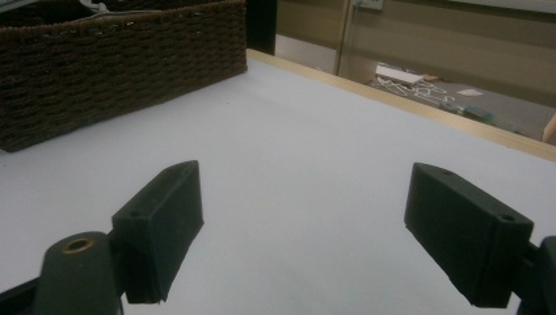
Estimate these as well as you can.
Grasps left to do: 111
From where this photo was taken, how far away is the point at (471,295)? Answer: It's roughly 7 cm from the lens.
the depth at the basket wall at (118,66)? Answer: Looks like 37 cm.
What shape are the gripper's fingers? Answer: Blocky, with angled edges
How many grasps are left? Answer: 111 grasps
Which is the far one, the point at (458,126) or the point at (112,248)? Answer: That's the point at (458,126).
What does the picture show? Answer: Two dark gripper fingers are open over a bare white tabletop, with a brown woven basket at the upper left and some clutter beyond the table's edge.
What is the distance between the camera and the point at (290,156)? Answer: Estimated at 33 cm.
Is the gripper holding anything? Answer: No, there is nothing between its fingers.
